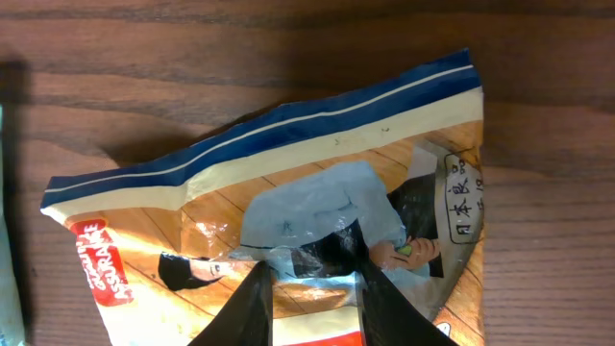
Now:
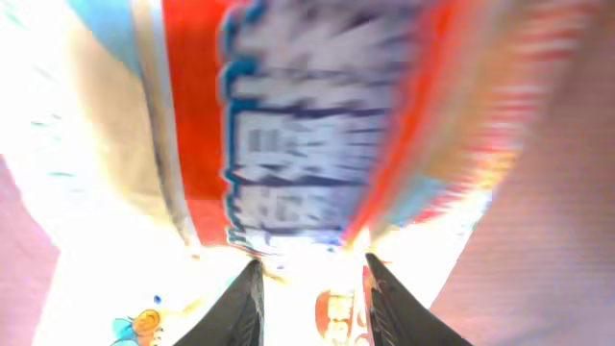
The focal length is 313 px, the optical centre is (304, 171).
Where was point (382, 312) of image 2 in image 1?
on the gripper
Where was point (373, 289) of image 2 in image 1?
on the gripper
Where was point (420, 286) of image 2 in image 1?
out of view
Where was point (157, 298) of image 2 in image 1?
out of view
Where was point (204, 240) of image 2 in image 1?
out of view
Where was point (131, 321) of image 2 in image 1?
out of view
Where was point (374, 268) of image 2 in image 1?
on the gripper
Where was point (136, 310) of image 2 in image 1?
out of view
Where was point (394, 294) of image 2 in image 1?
on the gripper
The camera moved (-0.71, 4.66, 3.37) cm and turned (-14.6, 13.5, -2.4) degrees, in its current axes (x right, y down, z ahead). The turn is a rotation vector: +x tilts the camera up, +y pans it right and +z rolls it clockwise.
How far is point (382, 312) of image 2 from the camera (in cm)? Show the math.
In image 1: it moves with the camera, so can't triangulate
Depth by eye ≈ 7.2 cm
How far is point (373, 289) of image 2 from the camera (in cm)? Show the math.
In image 1: it moves with the camera, so can't triangulate
Depth by eye ≈ 8.2 cm
